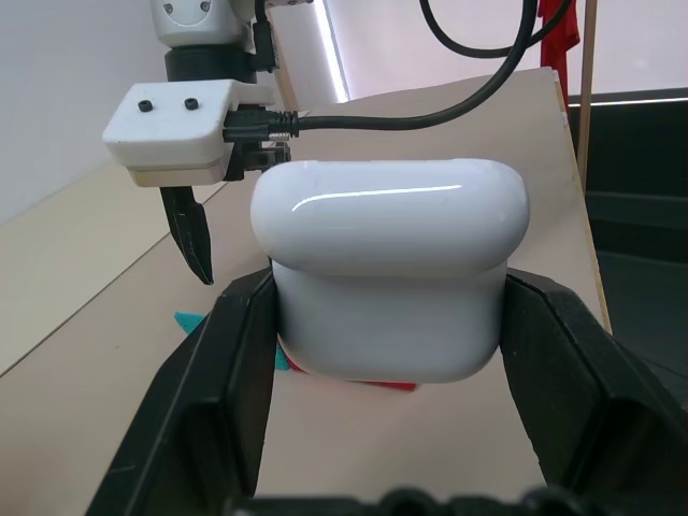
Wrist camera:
Query: what depth is the surface at x=286, y=126 at
Use inches. Leave out the unit.
Result: 7.5
Query: Checking: how far is the surface at x=163, y=110 from my camera right now? Use inches. Leave out the unit.
Result: 6.8
Query: What's the distance from my viewpoint to the surface at x=183, y=388? Use inches. Leave out the unit.
Result: 2.4
Query: What's the depth of the surface at x=216, y=23 in this frame? Use inches. Leave out the unit.
Result: 8.1
